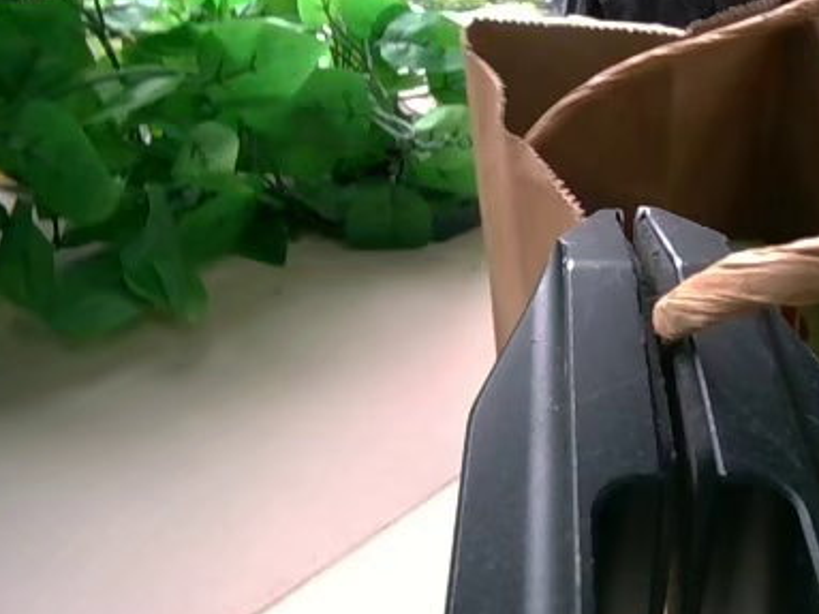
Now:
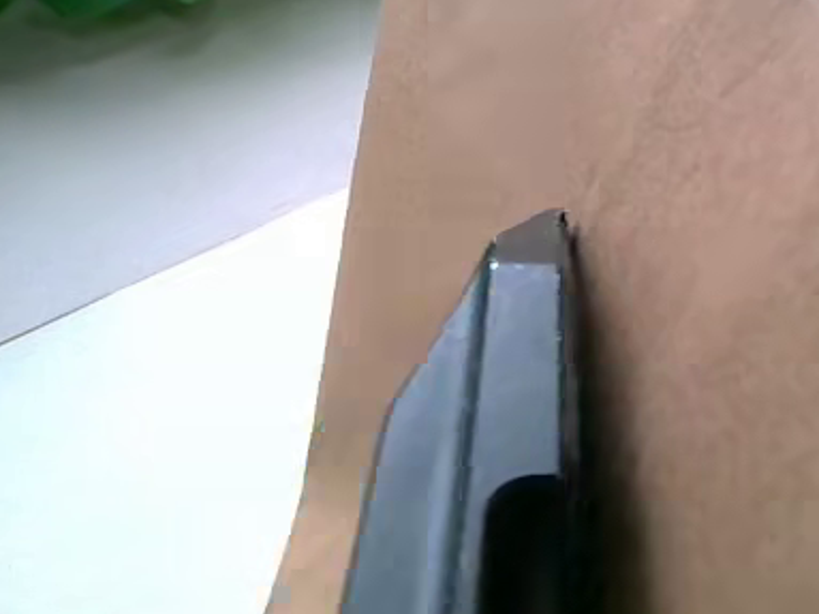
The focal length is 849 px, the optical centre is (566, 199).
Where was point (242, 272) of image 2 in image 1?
out of view
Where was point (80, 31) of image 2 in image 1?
[72, 344]
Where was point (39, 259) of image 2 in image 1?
out of view
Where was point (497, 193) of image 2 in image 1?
out of view
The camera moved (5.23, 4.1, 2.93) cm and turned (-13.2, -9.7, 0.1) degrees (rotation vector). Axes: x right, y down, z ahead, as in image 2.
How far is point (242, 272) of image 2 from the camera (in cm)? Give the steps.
Same point in image 1: out of view, so can't triangulate
Depth ≈ 20.4 cm
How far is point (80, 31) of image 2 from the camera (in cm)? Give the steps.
Same point in image 1: (72, 344)
Lens distortion: too large to triangulate
Depth ≈ 30.7 cm
